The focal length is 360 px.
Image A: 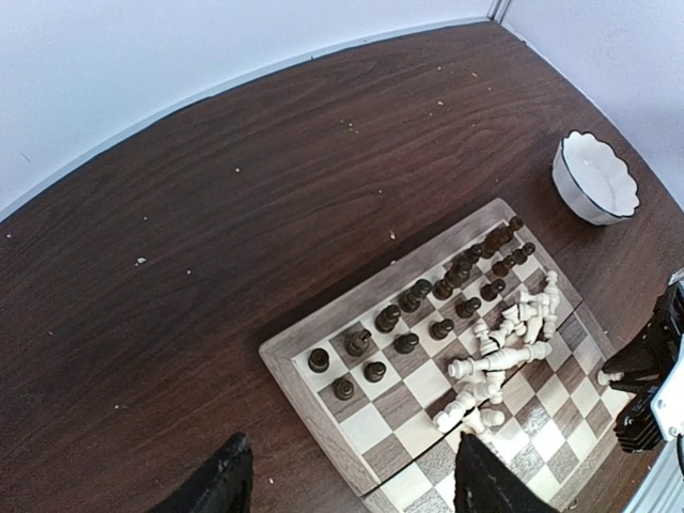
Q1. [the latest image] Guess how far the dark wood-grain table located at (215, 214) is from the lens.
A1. That's 13.5 in.

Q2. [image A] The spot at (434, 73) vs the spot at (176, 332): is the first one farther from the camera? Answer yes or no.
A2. Yes.

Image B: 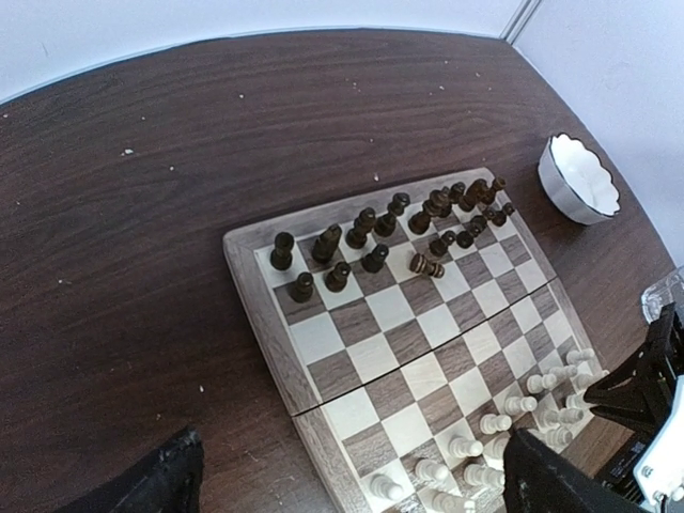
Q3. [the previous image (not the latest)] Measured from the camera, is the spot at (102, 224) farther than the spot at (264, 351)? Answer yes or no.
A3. Yes.

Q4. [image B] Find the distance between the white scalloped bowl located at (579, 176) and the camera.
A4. Its depth is about 18.0 in.

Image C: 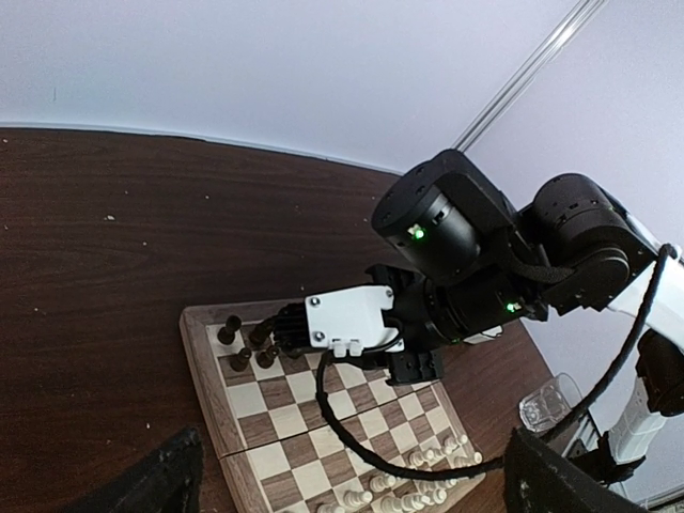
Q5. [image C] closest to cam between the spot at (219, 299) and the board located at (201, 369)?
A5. The board located at (201, 369), I think.

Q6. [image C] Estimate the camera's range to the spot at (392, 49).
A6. Roughly 22.5 in from the viewpoint.

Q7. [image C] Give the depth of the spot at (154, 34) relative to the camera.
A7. It's about 14.5 in away.

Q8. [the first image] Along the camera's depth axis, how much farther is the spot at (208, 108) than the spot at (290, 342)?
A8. The spot at (208, 108) is farther by 4.7 in.

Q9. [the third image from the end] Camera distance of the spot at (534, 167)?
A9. Looks like 16.5 in.

